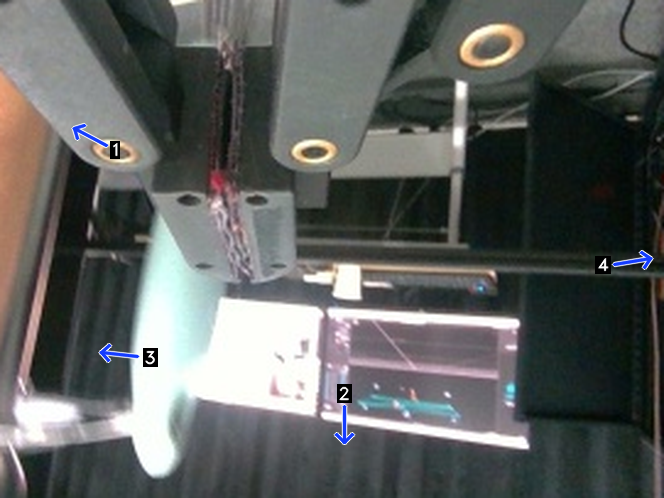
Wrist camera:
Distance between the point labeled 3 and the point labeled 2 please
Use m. 1.22
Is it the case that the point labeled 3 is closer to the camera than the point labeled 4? nope
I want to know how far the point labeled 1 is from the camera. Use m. 0.07
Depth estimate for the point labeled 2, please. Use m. 2.01
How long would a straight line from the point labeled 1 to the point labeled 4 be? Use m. 1.07
